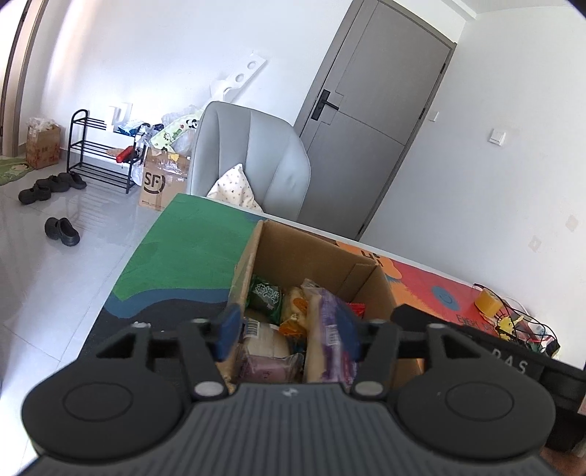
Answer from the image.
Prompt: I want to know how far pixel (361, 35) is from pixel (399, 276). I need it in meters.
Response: 1.78 m

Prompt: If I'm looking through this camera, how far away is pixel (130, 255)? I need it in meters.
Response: 1.29 m

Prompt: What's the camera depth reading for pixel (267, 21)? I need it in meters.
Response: 1.37 m

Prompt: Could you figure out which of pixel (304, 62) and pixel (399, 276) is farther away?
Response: Pixel (304, 62)

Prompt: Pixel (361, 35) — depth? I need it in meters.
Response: 1.44 m

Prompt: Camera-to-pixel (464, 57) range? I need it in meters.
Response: 1.33 m

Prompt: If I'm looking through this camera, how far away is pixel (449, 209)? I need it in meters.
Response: 1.35 m

